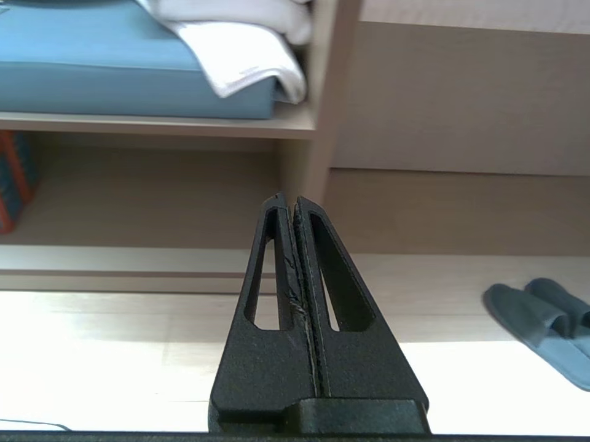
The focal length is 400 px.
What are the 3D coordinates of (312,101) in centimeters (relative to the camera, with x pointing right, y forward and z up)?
(2.9, 68.0, 20.2)

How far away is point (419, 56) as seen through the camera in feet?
3.721

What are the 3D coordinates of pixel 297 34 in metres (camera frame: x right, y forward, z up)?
(0.004, 0.706, 0.331)

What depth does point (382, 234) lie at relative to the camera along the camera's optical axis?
112.9 centimetres

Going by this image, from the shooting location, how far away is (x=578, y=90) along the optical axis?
1.254 meters

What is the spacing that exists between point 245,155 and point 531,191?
0.941 m

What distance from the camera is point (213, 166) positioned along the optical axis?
1133mm

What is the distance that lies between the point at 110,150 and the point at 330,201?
0.669 metres

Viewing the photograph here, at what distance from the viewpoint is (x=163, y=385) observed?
0.734m

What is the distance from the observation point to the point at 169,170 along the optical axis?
1099 mm

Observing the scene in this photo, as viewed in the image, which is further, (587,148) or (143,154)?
(587,148)

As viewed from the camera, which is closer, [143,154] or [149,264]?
[149,264]

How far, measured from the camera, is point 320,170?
0.717 metres

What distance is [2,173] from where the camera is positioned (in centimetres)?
82.3

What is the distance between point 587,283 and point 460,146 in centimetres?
52.3

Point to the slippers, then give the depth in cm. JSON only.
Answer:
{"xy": [563, 332], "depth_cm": 92.1}

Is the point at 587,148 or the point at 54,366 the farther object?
the point at 587,148

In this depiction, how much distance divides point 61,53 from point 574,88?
4.489ft
